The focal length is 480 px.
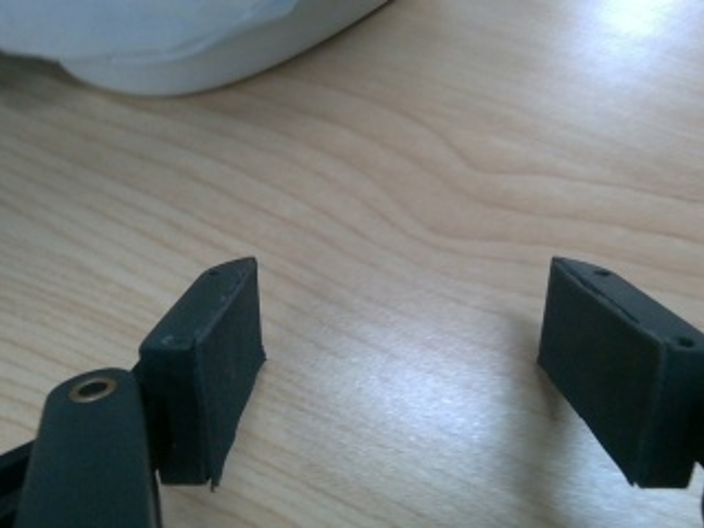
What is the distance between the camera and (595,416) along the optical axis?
0.07 metres

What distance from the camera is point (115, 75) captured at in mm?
136

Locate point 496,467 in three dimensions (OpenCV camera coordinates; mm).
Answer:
(29, 41, 94)

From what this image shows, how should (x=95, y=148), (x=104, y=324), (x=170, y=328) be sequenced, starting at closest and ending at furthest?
(x=170, y=328)
(x=104, y=324)
(x=95, y=148)

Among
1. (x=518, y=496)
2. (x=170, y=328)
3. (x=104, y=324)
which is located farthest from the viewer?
(x=104, y=324)

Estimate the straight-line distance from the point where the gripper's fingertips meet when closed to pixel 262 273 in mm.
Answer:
33

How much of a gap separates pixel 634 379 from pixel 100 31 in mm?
128

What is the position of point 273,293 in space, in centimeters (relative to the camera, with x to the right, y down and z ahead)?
(-1.9, 0.7, 11.5)

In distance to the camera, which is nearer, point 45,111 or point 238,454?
point 238,454

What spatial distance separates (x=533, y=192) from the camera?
0.13 m

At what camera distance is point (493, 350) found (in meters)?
0.11

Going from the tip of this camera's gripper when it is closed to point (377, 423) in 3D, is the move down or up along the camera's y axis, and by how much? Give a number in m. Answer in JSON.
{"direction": "down", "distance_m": 0.027}

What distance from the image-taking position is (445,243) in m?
0.12

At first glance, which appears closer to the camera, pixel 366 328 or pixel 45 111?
pixel 366 328

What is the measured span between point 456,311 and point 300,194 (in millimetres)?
52

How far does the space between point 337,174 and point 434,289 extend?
4.3 centimetres

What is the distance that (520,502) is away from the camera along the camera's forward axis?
91mm

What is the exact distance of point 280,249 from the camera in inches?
4.78

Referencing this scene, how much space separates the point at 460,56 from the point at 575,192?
6.2 centimetres

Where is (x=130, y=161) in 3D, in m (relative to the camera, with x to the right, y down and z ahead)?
(-0.063, -0.029, 0.138)

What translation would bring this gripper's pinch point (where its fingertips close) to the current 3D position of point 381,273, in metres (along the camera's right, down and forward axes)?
(-0.003, -0.004, 0.005)

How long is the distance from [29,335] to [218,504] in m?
0.06

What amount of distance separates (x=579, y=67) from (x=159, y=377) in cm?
15.6

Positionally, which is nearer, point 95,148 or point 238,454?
point 238,454

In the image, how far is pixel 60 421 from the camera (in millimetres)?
56

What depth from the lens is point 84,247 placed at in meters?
0.12

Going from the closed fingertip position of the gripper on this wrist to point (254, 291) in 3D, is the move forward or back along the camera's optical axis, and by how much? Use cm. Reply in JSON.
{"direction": "back", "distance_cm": 2.5}
